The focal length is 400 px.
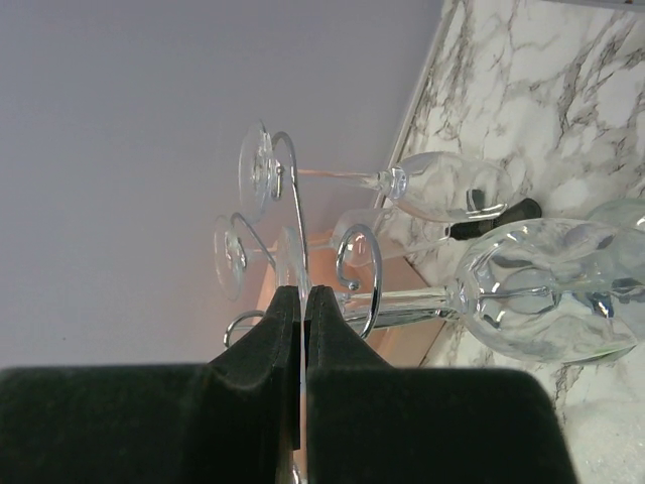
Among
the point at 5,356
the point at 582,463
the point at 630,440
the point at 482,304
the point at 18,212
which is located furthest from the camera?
the point at 5,356

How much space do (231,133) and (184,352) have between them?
41.9cm

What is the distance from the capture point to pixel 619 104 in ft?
1.243

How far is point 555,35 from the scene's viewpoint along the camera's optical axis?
0.432m

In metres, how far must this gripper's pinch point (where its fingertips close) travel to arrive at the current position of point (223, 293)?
0.574

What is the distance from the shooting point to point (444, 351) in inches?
22.79

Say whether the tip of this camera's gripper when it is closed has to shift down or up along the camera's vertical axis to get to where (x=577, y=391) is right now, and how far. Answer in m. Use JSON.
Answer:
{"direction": "down", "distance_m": 0.137}

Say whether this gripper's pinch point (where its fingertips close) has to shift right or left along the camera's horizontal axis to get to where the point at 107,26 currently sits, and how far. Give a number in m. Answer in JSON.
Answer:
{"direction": "left", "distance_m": 0.231}

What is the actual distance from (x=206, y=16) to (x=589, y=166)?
45.5 centimetres

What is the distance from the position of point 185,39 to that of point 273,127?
157 millimetres

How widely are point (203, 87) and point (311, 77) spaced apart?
0.496 ft

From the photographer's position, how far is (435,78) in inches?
23.33

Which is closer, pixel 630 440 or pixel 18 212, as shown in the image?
pixel 630 440

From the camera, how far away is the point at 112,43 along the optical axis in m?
0.434

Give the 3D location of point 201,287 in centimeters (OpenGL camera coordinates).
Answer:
(-20.9, -7.4, -66.6)

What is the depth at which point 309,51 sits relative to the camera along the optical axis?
53.3 cm

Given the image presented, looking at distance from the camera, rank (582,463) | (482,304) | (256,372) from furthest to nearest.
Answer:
(582,463), (482,304), (256,372)

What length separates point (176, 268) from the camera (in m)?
0.624

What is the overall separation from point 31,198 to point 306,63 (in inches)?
15.42

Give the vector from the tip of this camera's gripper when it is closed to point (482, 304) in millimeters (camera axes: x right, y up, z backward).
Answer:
(74, -6, -21)

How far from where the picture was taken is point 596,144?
39.7 cm

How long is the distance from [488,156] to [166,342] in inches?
23.59

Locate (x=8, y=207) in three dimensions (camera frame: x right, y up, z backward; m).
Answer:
(-0.386, 0.045, -0.476)

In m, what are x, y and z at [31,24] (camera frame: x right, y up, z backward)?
(-0.298, 0.223, -0.398)

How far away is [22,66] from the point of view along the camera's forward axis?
1.351 feet

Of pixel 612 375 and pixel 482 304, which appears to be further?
pixel 612 375

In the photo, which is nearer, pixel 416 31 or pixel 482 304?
pixel 482 304
